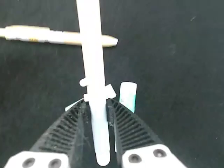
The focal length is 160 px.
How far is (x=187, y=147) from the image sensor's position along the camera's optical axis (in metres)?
0.208

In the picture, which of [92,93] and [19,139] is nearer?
[92,93]

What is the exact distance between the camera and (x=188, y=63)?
22.7 centimetres

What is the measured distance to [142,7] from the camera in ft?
0.742

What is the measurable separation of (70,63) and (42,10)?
0.255 ft

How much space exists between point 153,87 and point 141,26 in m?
0.087

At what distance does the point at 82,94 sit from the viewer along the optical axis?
0.200 m

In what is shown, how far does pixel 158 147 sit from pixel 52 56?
0.556ft

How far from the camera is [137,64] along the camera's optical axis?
216mm

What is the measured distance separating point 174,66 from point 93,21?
15.5 centimetres

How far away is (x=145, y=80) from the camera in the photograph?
0.215 m

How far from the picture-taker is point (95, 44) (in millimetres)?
113

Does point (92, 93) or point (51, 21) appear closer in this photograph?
point (92, 93)

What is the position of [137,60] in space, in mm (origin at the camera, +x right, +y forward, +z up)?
(36, 217, 32)

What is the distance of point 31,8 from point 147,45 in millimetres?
160

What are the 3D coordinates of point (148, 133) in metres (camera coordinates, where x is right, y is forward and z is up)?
(0.022, 0.094, -0.030)

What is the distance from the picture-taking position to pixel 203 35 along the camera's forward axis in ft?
0.775

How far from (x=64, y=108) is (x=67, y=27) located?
103 mm

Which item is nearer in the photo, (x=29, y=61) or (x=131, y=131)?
(x=131, y=131)

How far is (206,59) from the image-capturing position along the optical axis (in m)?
0.232

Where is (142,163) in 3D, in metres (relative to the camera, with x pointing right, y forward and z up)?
(0.014, 0.074, -0.037)
